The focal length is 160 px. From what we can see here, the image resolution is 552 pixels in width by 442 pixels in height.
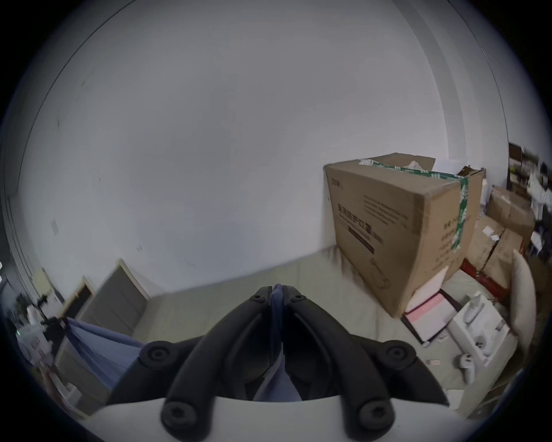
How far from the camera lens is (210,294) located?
35.02 inches

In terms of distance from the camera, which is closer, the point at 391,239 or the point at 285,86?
the point at 391,239

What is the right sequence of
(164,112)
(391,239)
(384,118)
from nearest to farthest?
(391,239) < (164,112) < (384,118)

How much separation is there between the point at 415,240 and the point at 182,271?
116.8 cm

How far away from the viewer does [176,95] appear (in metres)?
0.553

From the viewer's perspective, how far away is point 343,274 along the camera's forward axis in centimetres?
76.5

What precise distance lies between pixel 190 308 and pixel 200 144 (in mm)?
910

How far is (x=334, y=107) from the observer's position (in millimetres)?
669

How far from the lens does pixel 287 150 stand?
0.745 metres

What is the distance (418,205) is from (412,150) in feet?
2.917

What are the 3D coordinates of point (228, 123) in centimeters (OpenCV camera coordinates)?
(-22.5, -46.0, 65.9)

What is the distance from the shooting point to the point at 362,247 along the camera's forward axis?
0.627 m

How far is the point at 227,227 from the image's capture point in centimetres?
85.7

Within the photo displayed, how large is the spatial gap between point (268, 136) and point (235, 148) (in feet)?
0.563

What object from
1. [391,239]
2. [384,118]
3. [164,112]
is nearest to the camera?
[391,239]

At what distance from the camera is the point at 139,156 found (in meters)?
0.636

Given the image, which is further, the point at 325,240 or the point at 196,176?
the point at 325,240

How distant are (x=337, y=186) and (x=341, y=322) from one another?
1.947 feet

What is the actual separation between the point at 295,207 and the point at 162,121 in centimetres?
85.2

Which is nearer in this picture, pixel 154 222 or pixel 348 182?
pixel 348 182

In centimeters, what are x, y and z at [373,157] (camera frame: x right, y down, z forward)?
(55.0, -35.9, 77.0)

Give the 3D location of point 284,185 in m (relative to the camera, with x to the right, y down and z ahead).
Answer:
(0.042, -0.181, 0.814)

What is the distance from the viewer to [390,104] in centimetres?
65.6
